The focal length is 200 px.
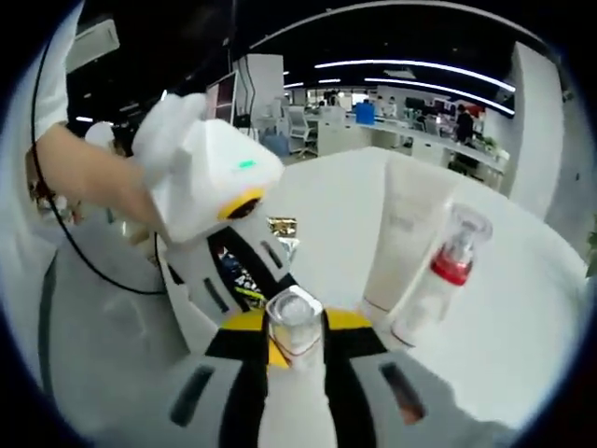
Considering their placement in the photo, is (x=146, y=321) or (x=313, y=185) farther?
(x=313, y=185)

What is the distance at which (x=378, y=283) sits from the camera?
181mm

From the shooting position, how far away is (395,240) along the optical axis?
0.151 meters

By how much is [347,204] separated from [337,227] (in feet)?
0.327

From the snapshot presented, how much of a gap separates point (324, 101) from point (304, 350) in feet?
18.682

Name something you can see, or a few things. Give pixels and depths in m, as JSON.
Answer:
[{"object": "cap", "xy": [293, 322], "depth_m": 0.104}]

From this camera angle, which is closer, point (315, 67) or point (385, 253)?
point (385, 253)

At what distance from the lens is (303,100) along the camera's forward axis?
482.8 centimetres

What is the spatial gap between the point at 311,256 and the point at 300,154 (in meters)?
3.399

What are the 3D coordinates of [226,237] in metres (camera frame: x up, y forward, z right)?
(-0.012, 0.146, -0.055)

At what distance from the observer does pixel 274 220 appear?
0.414 m

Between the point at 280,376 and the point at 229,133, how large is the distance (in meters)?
0.221

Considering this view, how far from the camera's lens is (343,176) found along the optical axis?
626mm

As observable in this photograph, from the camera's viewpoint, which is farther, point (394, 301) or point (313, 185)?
point (313, 185)

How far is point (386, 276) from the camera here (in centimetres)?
17.0

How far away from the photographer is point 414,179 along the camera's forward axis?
0.126m

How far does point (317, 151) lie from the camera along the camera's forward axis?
3.069 meters

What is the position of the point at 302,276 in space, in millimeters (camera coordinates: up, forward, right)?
(-80, 281, 9)
